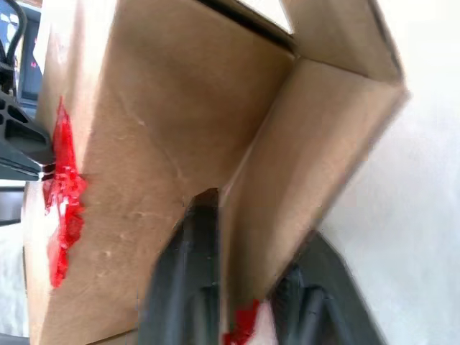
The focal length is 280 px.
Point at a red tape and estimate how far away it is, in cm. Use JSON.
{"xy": [62, 190], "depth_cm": 8.3}
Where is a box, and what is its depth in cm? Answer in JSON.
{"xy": [190, 96], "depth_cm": 7.5}
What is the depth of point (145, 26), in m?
0.06
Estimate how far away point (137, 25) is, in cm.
6.0
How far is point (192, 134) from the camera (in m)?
0.08
